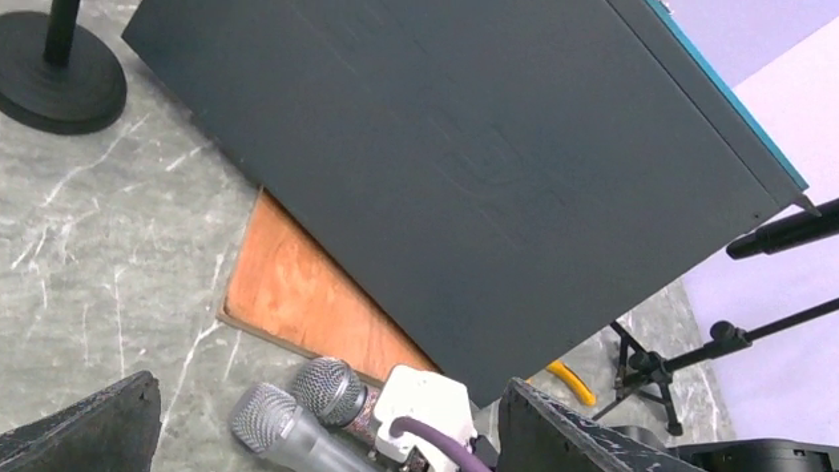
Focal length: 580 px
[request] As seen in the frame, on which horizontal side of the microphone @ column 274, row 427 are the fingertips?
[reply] right
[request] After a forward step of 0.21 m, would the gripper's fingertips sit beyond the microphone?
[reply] yes
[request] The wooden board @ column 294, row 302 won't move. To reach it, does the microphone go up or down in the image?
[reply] up
